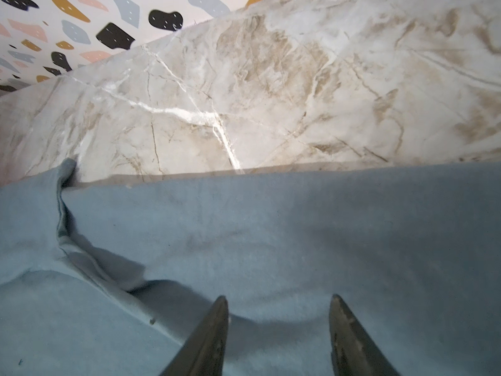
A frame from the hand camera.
### For the next grasp on the cloth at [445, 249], shift left or shift right?
right

### In the hand cam, gripper up or down to aim squarely at the cloth?
up

### In the approach direction, what's the distance between the fingertips and the cloth? Measure in centimeters. Digits only.
2.0

